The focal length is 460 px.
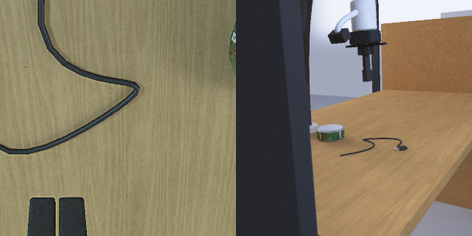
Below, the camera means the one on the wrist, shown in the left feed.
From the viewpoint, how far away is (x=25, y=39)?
29.2cm

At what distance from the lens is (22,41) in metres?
0.292

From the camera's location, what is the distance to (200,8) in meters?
0.294

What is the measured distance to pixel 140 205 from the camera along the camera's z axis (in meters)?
0.369

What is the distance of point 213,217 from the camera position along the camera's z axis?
0.381 meters

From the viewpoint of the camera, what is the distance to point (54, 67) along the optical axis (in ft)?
0.995

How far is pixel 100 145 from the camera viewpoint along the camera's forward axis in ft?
1.106

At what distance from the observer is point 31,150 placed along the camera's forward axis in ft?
1.080
